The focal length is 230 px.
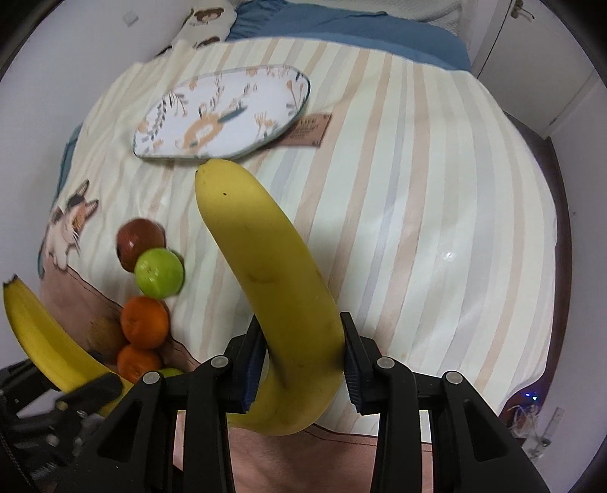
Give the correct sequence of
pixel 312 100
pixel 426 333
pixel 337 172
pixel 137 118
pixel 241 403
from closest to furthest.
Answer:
pixel 241 403
pixel 426 333
pixel 337 172
pixel 312 100
pixel 137 118

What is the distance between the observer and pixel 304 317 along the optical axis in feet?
0.28

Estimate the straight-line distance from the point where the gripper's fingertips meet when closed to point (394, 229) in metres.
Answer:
0.12

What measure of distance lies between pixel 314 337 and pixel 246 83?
41.6 cm

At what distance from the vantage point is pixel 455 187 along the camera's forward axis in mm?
201

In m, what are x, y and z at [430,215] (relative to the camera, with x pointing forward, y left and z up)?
(0.199, -0.118, 0.041)

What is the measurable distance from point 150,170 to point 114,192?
9.5cm

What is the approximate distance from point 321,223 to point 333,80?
10.08 inches

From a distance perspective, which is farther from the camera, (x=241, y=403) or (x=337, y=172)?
(x=337, y=172)

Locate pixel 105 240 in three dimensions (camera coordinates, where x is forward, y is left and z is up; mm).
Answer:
(299, 351, 32)

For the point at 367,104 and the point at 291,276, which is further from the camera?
the point at 367,104

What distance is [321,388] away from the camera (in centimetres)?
9.4

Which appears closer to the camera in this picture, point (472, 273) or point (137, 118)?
point (472, 273)

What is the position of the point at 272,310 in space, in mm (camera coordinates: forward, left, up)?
(83, 12, -19)

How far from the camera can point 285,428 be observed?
0.338ft

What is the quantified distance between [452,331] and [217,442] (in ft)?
0.68

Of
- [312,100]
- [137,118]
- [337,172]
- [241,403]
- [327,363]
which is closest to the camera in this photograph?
[241,403]

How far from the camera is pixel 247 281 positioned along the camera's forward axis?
8.2 centimetres

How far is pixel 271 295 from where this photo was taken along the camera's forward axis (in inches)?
3.20

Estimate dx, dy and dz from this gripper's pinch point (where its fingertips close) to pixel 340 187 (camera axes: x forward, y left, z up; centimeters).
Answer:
(9.2, -3.3, 10.6)

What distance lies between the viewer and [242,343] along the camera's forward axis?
89 mm

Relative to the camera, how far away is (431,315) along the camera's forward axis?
0.18 m

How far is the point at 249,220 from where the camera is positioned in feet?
0.25

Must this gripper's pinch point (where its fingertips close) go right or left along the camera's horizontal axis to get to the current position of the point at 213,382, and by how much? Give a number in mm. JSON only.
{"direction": "left", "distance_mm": 31}

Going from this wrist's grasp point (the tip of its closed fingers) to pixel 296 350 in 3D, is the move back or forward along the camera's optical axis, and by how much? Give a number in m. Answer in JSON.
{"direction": "back", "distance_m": 0.043}

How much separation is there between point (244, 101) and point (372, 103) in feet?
0.65

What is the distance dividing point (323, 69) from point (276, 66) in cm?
8.1
